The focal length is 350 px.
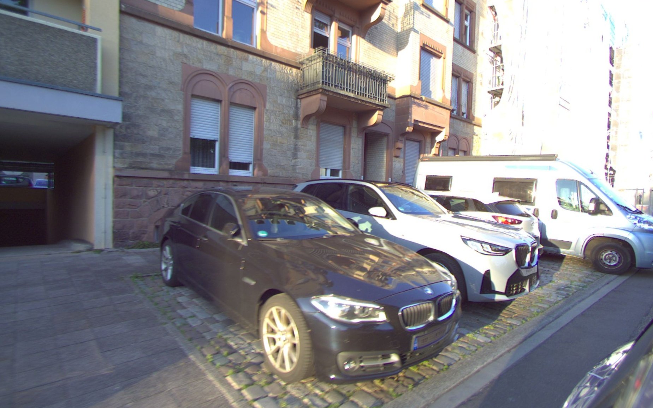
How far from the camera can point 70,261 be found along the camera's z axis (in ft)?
19.6

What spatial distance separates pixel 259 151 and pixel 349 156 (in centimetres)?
348

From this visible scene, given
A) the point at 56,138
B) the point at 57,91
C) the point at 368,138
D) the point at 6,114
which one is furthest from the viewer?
the point at 368,138

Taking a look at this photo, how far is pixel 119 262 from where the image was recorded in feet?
19.9

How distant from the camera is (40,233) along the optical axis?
69.6 feet

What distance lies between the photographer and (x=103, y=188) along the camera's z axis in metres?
7.08

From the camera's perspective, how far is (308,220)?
5.09 m

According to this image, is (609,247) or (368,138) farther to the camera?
(368,138)

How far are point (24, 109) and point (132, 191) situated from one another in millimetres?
2265

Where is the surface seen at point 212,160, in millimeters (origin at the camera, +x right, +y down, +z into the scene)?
(-3106, -1139, 9461)

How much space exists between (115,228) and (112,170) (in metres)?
1.17

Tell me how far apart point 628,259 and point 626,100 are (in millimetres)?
31681

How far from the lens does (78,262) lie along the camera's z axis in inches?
235

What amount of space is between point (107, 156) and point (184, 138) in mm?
1675

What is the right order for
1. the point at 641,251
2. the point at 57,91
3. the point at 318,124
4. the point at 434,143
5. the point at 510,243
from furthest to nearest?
the point at 434,143
the point at 318,124
the point at 641,251
the point at 57,91
the point at 510,243

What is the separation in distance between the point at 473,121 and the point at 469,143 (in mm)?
1106

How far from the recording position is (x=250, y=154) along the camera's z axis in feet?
31.3

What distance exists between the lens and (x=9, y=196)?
63.9ft

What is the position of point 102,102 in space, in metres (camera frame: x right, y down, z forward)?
(-4.11, -1.80, 6.31)

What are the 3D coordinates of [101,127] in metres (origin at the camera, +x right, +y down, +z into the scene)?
(-4.59, -1.50, 7.01)

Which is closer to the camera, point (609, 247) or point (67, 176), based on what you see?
point (609, 247)

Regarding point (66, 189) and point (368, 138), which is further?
point (368, 138)

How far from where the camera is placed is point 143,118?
752cm
